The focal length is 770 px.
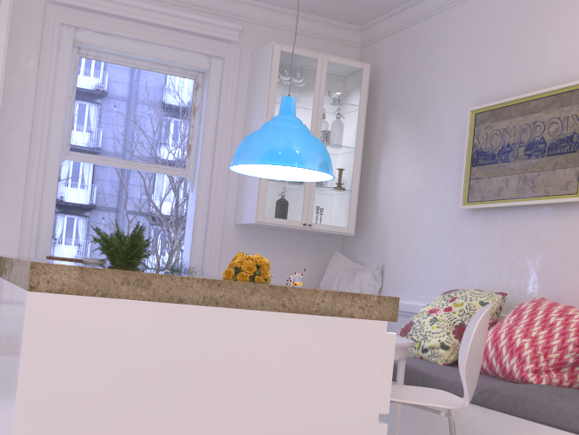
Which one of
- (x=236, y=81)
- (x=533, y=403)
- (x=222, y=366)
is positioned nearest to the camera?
(x=222, y=366)

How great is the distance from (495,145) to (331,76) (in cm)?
160

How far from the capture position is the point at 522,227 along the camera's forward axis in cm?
441

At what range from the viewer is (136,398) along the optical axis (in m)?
1.19

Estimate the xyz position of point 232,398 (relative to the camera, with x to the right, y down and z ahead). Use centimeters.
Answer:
(-9, 30, 126)

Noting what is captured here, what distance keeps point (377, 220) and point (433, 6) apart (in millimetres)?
1554

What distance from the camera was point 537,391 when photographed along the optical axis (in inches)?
132

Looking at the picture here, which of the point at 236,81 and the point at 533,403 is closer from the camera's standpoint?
the point at 533,403

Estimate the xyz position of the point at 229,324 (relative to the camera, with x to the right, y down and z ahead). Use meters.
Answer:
(-0.10, 0.18, 1.27)

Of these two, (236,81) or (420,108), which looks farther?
(236,81)

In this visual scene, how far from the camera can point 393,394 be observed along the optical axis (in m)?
3.13

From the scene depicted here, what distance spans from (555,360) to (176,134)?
3.31 metres

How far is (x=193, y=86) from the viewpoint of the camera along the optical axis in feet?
19.4

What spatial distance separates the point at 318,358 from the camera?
4.38 ft

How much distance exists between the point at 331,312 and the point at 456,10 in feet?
14.2

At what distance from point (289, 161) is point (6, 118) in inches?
93.1

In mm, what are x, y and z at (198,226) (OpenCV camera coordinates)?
(-683, 69, 5760)

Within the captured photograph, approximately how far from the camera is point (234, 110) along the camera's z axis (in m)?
5.86

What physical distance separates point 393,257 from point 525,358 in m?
2.03

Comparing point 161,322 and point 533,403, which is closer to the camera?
point 161,322

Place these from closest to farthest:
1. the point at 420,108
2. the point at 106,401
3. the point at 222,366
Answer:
the point at 106,401 < the point at 222,366 < the point at 420,108

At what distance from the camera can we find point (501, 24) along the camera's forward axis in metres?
4.82

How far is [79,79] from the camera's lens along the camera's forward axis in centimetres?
553
